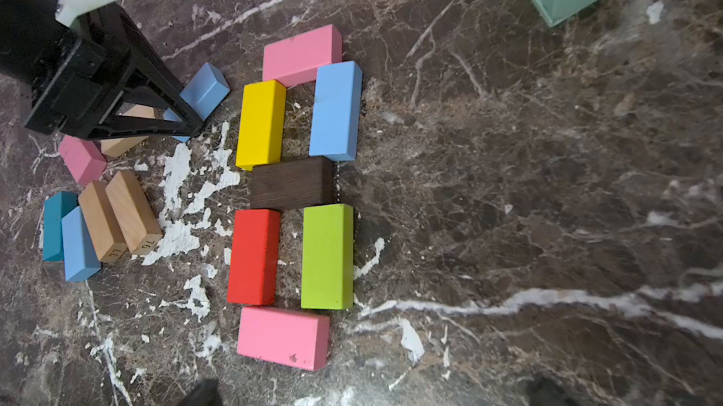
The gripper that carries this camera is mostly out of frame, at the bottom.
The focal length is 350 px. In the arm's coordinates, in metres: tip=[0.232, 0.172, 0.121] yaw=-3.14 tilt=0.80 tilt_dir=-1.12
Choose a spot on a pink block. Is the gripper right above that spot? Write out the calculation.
Pink block: at (295, 55)
Going straight down, the gripper lands at: (455, 348)
Error right in the image ≈ -0.103 m
Error up in the image ≈ 0.183 m
Image right, in the arm's axes = (cos(yaw), sin(yaw)) = (cos(-3.14), sin(-3.14)) = (-1.000, -0.002)
Image up, in the arm's axes = (-sin(yaw), cos(yaw)) = (0.002, -1.000)
Move = error right · image right + error up · image up = -0.103 · (-1.000, -0.002) + 0.183 · (0.002, -1.000) = (0.103, -0.183) m
Goal = tip + move = (0.232, 0.172) + (0.103, -0.183) = (0.335, -0.011) m
Length of the move = √(0.103² + (-0.183)²) = 0.210 m
Lined up (within 0.02 m)? 0.210 ≥ 0.02, so no
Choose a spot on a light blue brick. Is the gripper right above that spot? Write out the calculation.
Light blue brick: at (340, 77)
Going straight down, the gripper lands at: (455, 348)
Error right in the image ≈ -0.065 m
Error up in the image ≈ 0.157 m
Image right, in the arm's axes = (cos(yaw), sin(yaw)) = (cos(-3.14), sin(-3.14)) = (-1.000, -0.002)
Image up, in the arm's axes = (-sin(yaw), cos(yaw)) = (0.002, -1.000)
Move = error right · image right + error up · image up = -0.065 · (-1.000, -0.002) + 0.157 · (0.002, -1.000) = (0.065, -0.157) m
Goal = tip + move = (0.232, 0.172) + (0.065, -0.157) = (0.297, 0.015) m
Length of the move = √(0.065² + (-0.157)²) = 0.170 m
Lined up (within 0.02 m)? 0.170 ≥ 0.02, so no
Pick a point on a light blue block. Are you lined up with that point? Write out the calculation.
Light blue block: at (77, 244)
Going straight down, the gripper lands at: (455, 348)
Error right in the image ≈ -0.342 m
Error up in the image ≈ 0.066 m
Image right, in the arm's axes = (cos(yaw), sin(yaw)) = (cos(-3.14), sin(-3.14)) = (-1.000, -0.002)
Image up, in the arm's axes = (-sin(yaw), cos(yaw)) = (0.002, -1.000)
Move = error right · image right + error up · image up = -0.342 · (-1.000, -0.002) + 0.066 · (0.002, -1.000) = (0.342, -0.065) m
Goal = tip + move = (0.232, 0.172) + (0.342, -0.065) = (0.574, 0.107) m
Length of the move = √(0.342² + (-0.065)²) = 0.348 m
Lined up (within 0.02 m)? 0.348 ≥ 0.02, so no
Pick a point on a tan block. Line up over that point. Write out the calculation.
Tan block: at (132, 209)
Going straight down, the gripper lands at: (455, 348)
Error right in the image ≈ -0.268 m
Error up in the image ≈ 0.090 m
Image right, in the arm's axes = (cos(yaw), sin(yaw)) = (cos(-3.14), sin(-3.14)) = (-1.000, -0.002)
Image up, in the arm's axes = (-sin(yaw), cos(yaw)) = (0.002, -1.000)
Move = error right · image right + error up · image up = -0.268 · (-1.000, -0.002) + 0.090 · (0.002, -1.000) = (0.268, -0.089) m
Goal = tip + move = (0.232, 0.172) + (0.268, -0.089) = (0.500, 0.083) m
Length of the move = √(0.268² + (-0.089)²) = 0.282 m
Lined up already (within 0.02 m)? 0.282 ≥ 0.02, so no
